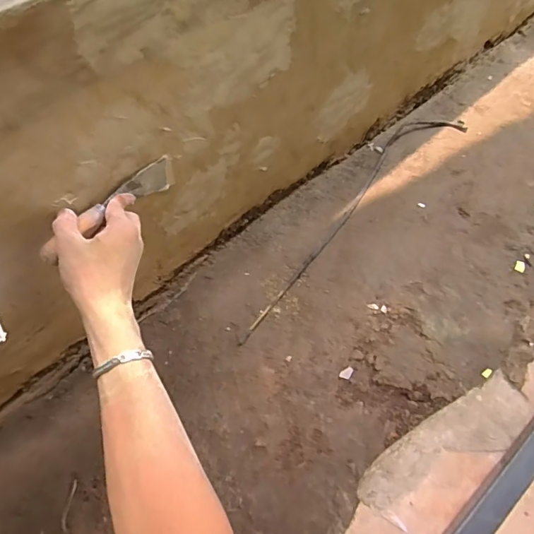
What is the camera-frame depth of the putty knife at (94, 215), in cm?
47.9
